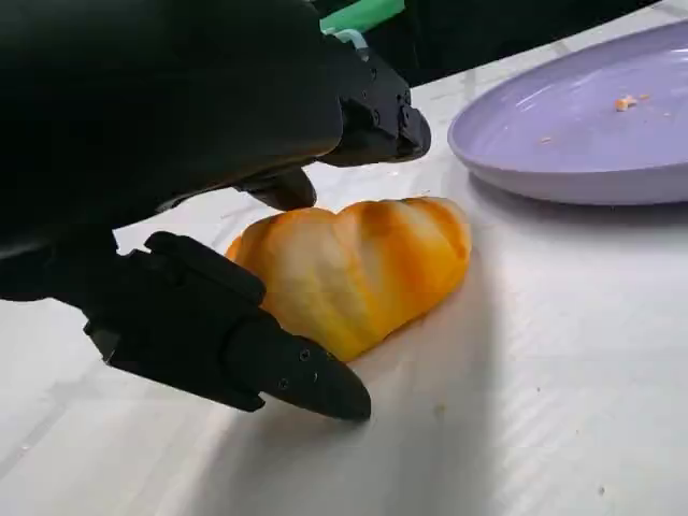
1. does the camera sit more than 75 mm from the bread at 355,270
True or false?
True.
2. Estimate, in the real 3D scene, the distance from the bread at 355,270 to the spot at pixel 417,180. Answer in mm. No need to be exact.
Approximately 152 mm.
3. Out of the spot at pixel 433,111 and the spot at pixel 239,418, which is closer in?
The spot at pixel 239,418.
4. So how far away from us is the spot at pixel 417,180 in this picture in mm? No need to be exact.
Approximately 277 mm.
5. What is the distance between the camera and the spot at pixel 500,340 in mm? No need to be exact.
Approximately 139 mm.
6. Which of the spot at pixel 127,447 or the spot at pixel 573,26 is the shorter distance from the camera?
The spot at pixel 127,447.
